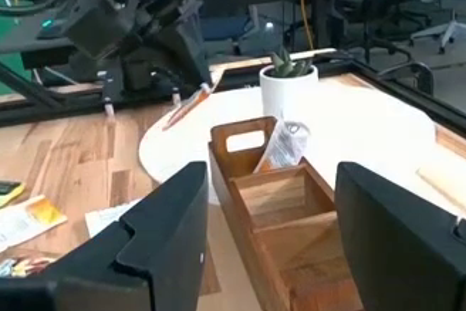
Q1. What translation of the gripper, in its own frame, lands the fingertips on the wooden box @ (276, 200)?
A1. 25 millimeters right, 171 millimeters down, 255 millimeters forward.

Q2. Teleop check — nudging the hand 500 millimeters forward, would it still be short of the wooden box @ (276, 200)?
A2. No.

